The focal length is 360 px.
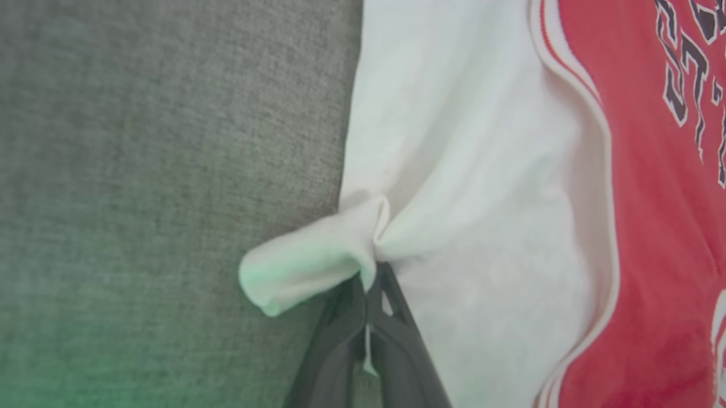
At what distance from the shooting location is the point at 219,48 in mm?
77

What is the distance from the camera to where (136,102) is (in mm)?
69

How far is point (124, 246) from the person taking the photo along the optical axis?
6.8 cm

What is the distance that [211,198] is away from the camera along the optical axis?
7.7cm

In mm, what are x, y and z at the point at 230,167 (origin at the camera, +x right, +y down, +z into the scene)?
(-29, -8, 79)

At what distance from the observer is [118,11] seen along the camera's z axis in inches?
2.62

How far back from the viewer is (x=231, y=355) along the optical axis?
0.257ft

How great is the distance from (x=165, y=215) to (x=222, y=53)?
36 mm

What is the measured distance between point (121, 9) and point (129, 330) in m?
0.06

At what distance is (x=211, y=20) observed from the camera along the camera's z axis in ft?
0.25

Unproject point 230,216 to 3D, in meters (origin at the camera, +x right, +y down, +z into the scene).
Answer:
(-0.029, 0.003, 0.079)

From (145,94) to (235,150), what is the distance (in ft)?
0.07

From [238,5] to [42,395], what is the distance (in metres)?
0.09

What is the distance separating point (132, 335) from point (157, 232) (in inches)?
0.80

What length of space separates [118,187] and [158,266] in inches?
0.67

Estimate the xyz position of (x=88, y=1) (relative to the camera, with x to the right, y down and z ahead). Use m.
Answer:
(-0.050, -0.037, 0.064)

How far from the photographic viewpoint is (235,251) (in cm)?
8.0

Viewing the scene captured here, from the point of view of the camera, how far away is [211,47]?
0.251ft
